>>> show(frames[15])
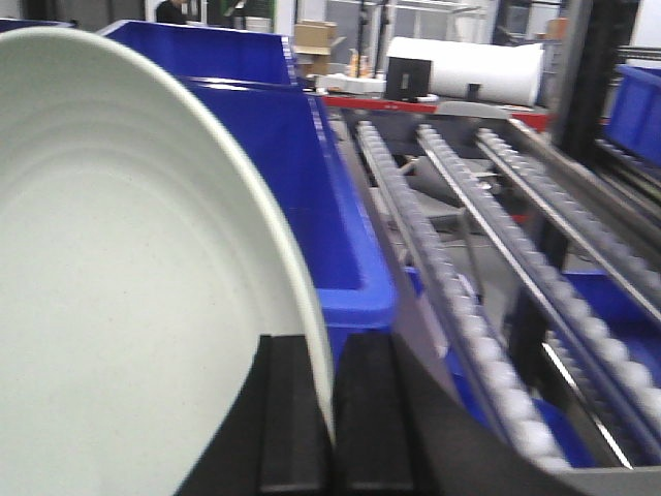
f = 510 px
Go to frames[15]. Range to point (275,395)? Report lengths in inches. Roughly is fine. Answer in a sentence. The image puts point (275,395) at a depth of 4 inches.
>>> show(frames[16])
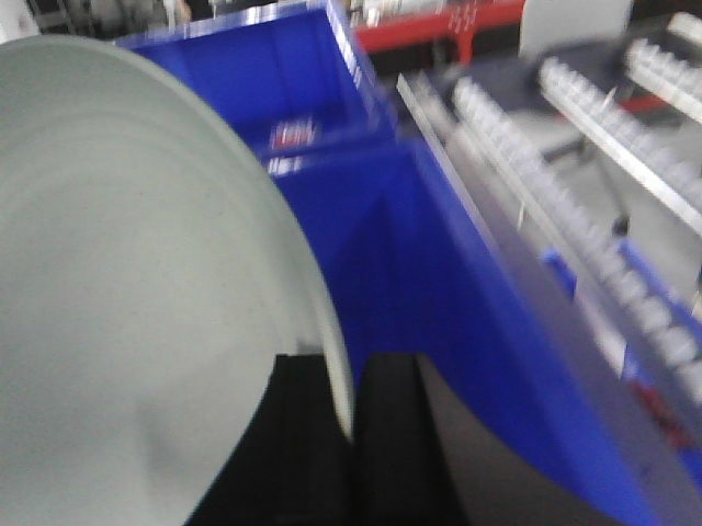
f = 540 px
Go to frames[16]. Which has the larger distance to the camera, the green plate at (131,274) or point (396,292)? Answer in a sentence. Of the green plate at (131,274) and point (396,292), the one with the larger depth is point (396,292).
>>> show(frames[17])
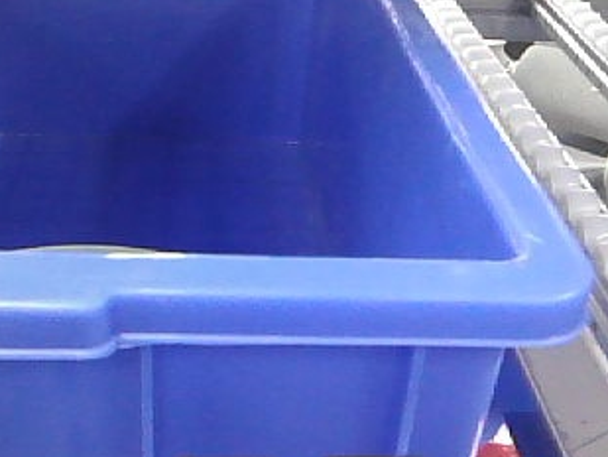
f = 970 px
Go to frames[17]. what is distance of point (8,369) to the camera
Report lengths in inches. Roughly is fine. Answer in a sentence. Relative to the camera, point (8,369) sits at a depth of 9 inches.
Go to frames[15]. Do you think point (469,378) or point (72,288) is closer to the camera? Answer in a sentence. Looking at point (469,378) and point (72,288), what sits nearer the lens is point (72,288).
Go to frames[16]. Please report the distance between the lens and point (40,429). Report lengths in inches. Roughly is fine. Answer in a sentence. From where the picture was taken, point (40,429) is about 7 inches away.
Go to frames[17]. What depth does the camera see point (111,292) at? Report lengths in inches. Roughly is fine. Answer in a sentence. In camera coordinates, point (111,292) has a depth of 9 inches.
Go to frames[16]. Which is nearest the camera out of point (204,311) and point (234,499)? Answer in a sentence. Measured from the camera, the closer of point (204,311) and point (234,499) is point (234,499).
